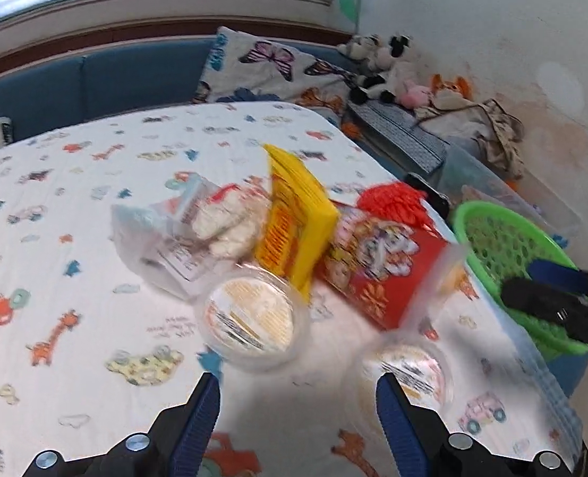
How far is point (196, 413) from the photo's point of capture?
8.3cm

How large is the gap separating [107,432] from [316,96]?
1275 mm

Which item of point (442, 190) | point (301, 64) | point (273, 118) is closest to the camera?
point (273, 118)

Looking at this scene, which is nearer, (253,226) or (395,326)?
(395,326)

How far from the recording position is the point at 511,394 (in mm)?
205

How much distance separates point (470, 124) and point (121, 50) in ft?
4.137

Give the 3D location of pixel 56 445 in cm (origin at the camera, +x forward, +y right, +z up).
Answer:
(12.5, -14.3, -11.3)

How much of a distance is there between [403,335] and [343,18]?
1894 millimetres

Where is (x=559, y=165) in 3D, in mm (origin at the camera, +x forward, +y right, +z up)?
(776, 836, 281)

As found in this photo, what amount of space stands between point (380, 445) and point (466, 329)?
0.460 ft

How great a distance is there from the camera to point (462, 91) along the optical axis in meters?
1.061

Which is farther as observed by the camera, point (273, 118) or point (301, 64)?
point (301, 64)

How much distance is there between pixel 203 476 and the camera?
0.136 metres

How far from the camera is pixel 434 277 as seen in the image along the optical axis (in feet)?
0.586

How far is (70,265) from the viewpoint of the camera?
0.753 feet

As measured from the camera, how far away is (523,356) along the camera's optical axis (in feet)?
0.777

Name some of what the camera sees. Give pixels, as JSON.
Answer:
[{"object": "clear wrapper", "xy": [185, 239]}]

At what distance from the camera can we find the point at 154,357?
7.35 inches
